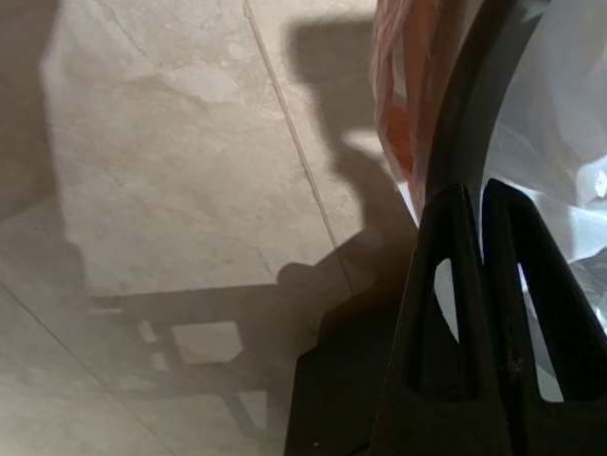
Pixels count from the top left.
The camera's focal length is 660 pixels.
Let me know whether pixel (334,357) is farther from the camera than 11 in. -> yes
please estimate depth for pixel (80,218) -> 21.7 in
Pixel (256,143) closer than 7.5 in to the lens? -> no
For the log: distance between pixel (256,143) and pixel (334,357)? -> 8.1 in
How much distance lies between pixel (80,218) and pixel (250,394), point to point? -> 10.9 in
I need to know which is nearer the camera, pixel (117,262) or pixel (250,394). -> pixel (117,262)
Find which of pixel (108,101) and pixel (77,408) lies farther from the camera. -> pixel (77,408)
